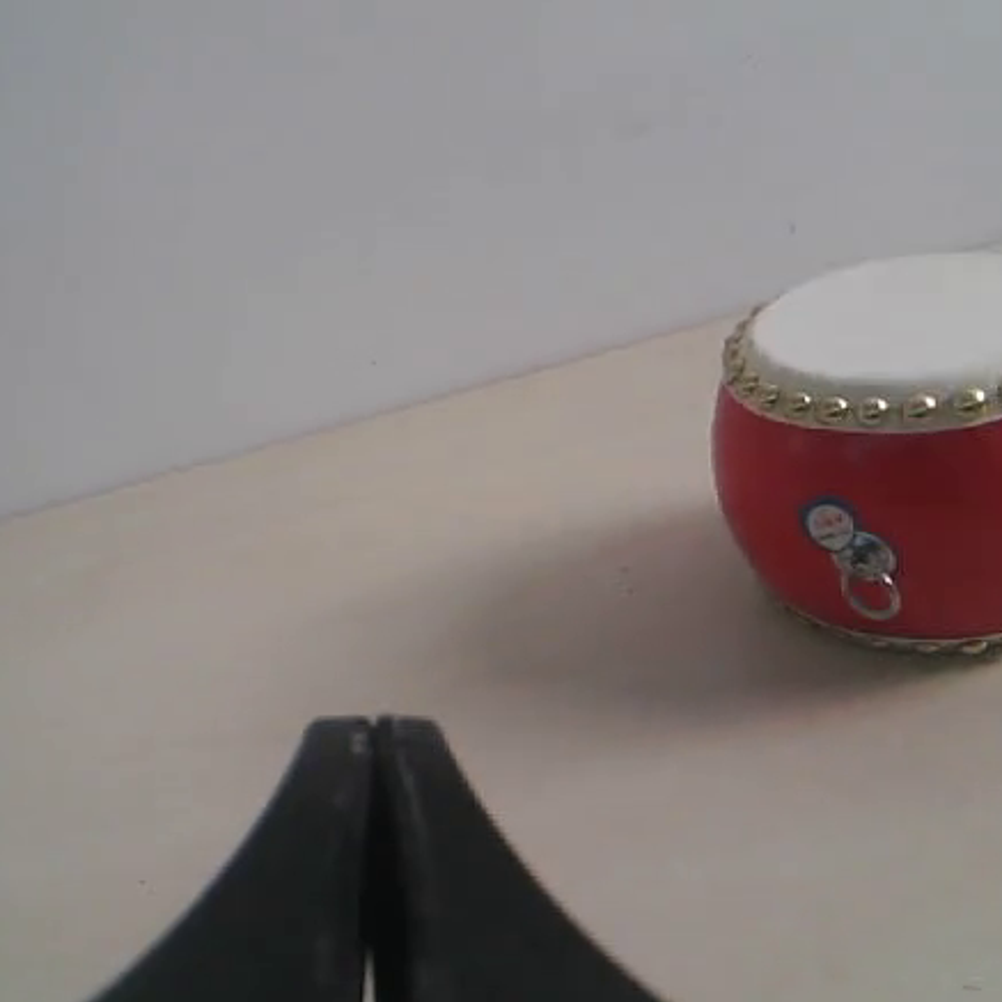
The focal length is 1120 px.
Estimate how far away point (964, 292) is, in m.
0.381
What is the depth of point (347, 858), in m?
0.087
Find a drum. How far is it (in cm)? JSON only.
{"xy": [913, 413], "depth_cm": 34.1}
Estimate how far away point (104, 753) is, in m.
0.480
